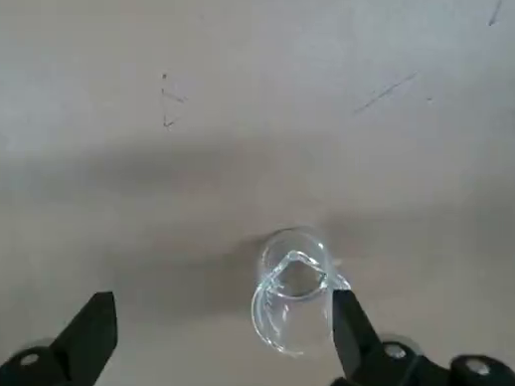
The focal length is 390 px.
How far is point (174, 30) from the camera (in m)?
0.223
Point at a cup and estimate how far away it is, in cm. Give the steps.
Pixel: (291, 302)
Opposite edges: (272, 348), (320, 237)
Span in pixels = sqrt((320 - 272)**2 + (348 - 237)**2) = 121 px
Physical span ~ 8.1 cm
Depth = focal length * physical span / span in pixels = 390 * 8.1 / 121 = 26.1 cm
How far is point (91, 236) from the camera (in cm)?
24.4
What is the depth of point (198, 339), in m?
0.251
